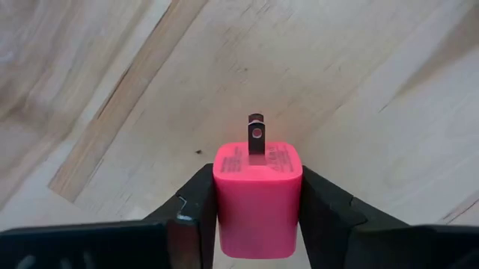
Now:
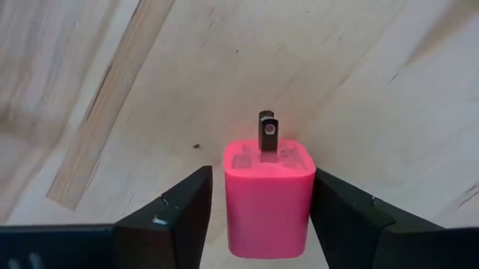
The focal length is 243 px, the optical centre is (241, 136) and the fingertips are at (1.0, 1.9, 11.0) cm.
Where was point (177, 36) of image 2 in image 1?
[193, 50]
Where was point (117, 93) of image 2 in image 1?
[131, 95]
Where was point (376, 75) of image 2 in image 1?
[368, 103]
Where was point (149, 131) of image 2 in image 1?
[155, 133]
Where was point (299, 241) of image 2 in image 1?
[289, 243]
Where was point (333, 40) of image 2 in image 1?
[333, 70]
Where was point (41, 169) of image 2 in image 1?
[47, 160]
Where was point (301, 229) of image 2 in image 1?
[290, 231]
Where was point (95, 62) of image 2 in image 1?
[114, 64]
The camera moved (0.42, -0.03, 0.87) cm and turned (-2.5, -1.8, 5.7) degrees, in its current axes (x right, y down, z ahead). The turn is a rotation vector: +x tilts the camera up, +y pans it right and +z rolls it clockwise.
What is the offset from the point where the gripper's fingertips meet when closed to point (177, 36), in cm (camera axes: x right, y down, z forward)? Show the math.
In image 1: (193, 50)
Lens distortion: small
Without the rotation = (193, 50) rotated by (2.5, 1.8, -5.7) degrees = (191, 43)
Parallax in x = 191 - 177 = 14 px
Pixels from centre = 191 - 241 = -50 px
Depth = (focal length × move right - pixels from centre × move ahead) / parallax = (243 × 0.42 - (-50) × 0.87) / 14 = (102.06 - (-43.5)) / 14 = 145.56 / 14 = 10.4 cm
Right of the camera = (x - centre x) × depth / focal length = (177 - 241) × 10.4 / 243 = -2.7 cm
Down from the camera = (y - centre y) × depth / focal length = (36 - 136) × 10.4 / 243 = -4.3 cm
From the fingertips = (right, down, depth) - fingertips = (-2.7, -4.3, 10.4) - (1.0, 1.9, 11.0) = (-3.7, -6.2, -0.6) cm
Is that point where the fingertips would close? no
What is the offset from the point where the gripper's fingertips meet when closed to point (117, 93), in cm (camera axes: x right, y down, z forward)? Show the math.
In image 1: (131, 95)
Lens distortion: small
Without the rotation = (131, 95) rotated by (2.5, 1.8, -5.7) degrees = (135, 95)
Parallax in x = 135 - 117 = 18 px
Pixels from centre = 135 - 241 = -106 px
Depth = (focal length × move right - pixels from centre × move ahead) / parallax = (243 × 0.42 - (-106) × 0.87) / 18 = (102.06 - (-92.22)) / 18 = 194.28 / 18 = 10.8 cm
Right of the camera = (x - centre x) × depth / focal length = (117 - 241) × 10.8 / 243 = -5.5 cm
Down from the camera = (y - centre y) × depth / focal length = (93 - 136) × 10.8 / 243 = -1.9 cm
From the fingertips = (right, down, depth) - fingertips = (-5.5, -1.9, 10.8) - (1.0, 1.9, 11.0) = (-6.5, -3.8, -0.2) cm
Is that point where the fingertips would close? no
